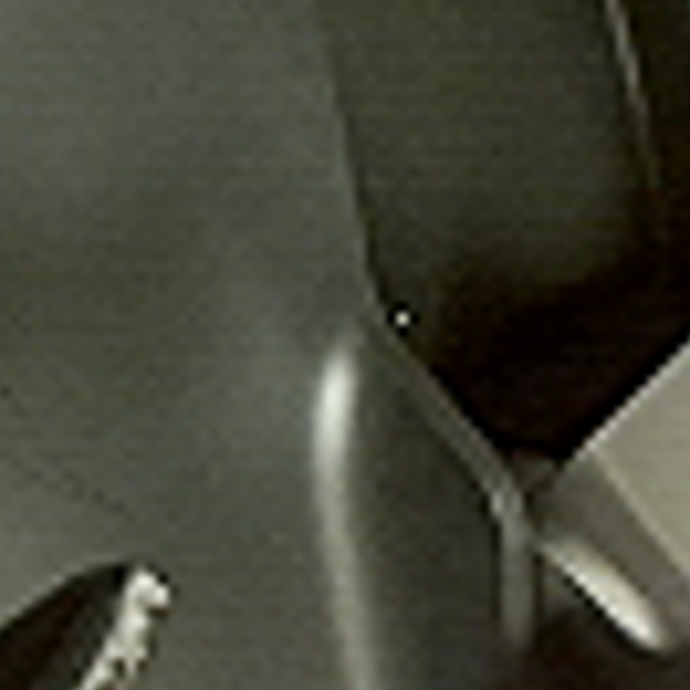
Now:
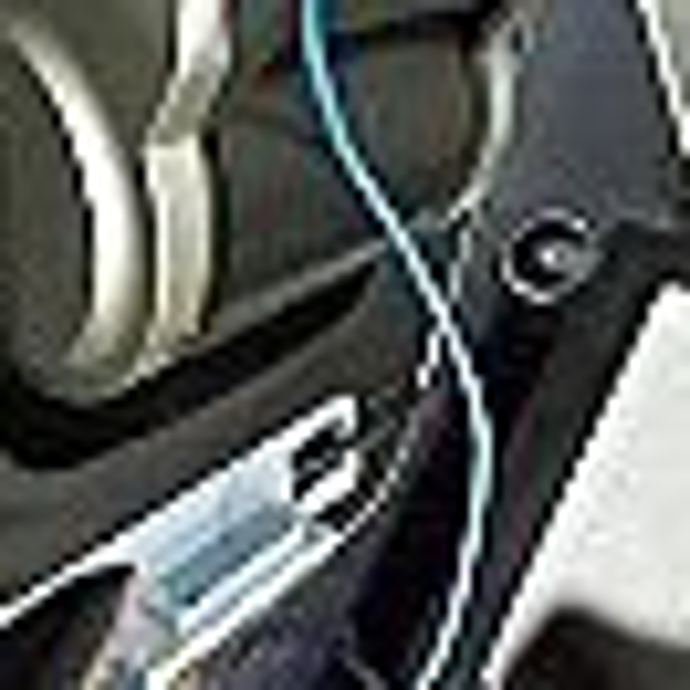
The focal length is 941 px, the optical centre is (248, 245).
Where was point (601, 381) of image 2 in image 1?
out of view
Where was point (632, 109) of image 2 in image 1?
out of view
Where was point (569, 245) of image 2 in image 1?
out of view
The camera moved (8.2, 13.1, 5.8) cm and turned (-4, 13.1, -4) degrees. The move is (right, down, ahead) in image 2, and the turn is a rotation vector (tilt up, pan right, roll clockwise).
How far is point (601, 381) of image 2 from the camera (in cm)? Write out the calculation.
Match in image 1: out of view, so can't triangulate
Depth by eye ≈ 119.0 cm
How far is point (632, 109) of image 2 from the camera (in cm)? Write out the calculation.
Match in image 1: out of view, so can't triangulate
Depth by eye ≈ 155.9 cm
